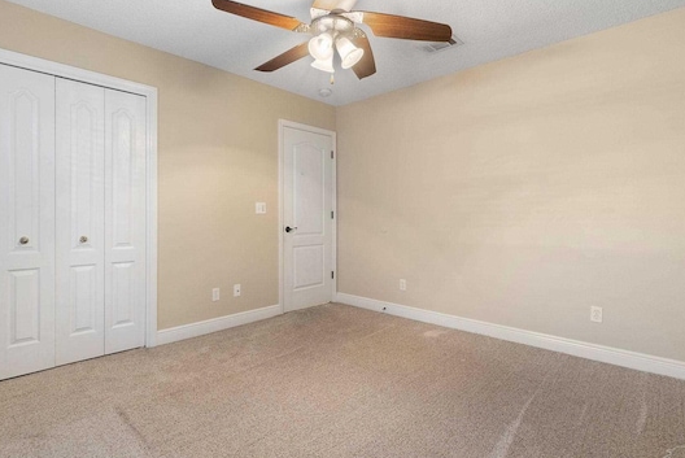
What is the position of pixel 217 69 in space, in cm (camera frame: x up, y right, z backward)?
(155, -122, -328)

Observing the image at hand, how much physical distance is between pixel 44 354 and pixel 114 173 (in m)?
1.40

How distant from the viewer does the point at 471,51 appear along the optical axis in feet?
9.93

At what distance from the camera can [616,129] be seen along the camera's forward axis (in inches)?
107

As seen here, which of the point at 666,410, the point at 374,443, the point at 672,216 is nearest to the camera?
the point at 374,443

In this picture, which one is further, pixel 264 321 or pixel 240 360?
pixel 264 321

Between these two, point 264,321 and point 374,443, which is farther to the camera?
point 264,321

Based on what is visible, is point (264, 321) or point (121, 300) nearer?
point (121, 300)

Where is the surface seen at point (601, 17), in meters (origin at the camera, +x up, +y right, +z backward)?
(1.50, 1.82, -2.56)

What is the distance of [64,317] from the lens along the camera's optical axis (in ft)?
8.22

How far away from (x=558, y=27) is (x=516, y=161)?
1042mm

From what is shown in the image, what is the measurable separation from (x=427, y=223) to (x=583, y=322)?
5.01 ft

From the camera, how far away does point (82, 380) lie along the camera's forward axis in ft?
7.55

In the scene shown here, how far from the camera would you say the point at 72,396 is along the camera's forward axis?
2105 mm

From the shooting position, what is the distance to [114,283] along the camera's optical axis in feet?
9.05

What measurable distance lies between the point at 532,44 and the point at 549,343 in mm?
2459

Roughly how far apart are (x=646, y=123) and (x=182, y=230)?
372 cm

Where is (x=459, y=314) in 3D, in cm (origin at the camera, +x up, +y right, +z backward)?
(-83, 113, -358)

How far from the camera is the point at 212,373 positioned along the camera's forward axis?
2.48 meters

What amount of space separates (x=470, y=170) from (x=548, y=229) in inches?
33.2

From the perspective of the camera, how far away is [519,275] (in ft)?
10.5

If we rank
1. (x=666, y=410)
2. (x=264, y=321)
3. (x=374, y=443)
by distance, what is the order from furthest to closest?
1. (x=264, y=321)
2. (x=666, y=410)
3. (x=374, y=443)

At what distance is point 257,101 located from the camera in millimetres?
3645
